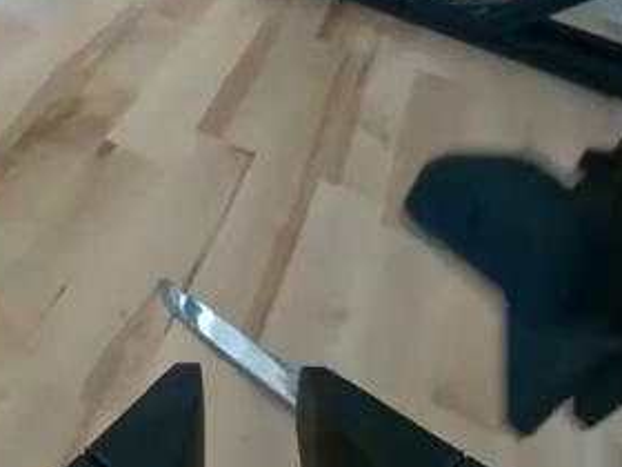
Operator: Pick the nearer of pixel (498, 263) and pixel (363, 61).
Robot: pixel (498, 263)
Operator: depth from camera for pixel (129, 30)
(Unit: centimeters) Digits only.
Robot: 53.2
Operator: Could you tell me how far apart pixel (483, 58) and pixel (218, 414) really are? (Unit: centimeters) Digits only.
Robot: 46.6
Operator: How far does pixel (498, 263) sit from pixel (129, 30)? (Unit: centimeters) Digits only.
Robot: 41.1
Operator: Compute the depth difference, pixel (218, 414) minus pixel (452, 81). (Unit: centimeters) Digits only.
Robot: -30.7
